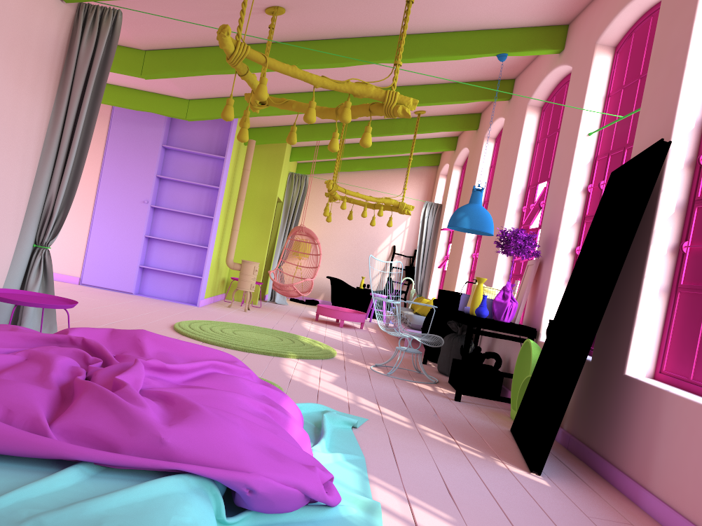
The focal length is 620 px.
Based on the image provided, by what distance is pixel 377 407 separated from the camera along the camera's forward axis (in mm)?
4949

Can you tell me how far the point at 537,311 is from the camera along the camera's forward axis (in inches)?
240

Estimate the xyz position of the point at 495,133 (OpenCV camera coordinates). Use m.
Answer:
(2.36, -2.12, 10.16)

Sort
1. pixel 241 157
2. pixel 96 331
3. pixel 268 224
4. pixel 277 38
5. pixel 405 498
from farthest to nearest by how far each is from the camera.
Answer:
pixel 268 224 > pixel 241 157 > pixel 277 38 > pixel 96 331 > pixel 405 498

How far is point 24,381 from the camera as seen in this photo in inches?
96.7

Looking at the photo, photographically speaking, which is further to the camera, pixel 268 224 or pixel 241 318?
pixel 268 224

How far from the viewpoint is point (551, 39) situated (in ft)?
22.5

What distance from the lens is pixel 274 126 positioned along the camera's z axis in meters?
10.8

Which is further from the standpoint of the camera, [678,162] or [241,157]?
[241,157]

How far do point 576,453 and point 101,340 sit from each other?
339 centimetres

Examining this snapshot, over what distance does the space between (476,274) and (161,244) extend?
488cm

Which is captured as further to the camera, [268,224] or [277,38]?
[268,224]

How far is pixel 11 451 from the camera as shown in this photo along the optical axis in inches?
78.9

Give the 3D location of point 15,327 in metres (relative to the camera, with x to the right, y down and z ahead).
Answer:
(-1.79, 0.34, 3.32)

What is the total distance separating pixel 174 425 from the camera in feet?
7.35

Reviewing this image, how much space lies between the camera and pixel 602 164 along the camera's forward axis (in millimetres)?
5731

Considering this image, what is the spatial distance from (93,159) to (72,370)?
7590 millimetres

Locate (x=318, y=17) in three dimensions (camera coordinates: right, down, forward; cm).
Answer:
(-32, -243, 619)

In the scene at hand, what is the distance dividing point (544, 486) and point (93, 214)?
8023mm

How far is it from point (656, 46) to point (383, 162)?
1044cm

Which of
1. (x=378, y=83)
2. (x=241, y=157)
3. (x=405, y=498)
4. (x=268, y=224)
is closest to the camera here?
(x=405, y=498)

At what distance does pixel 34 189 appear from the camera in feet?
16.1

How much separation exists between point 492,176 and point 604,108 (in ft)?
13.9
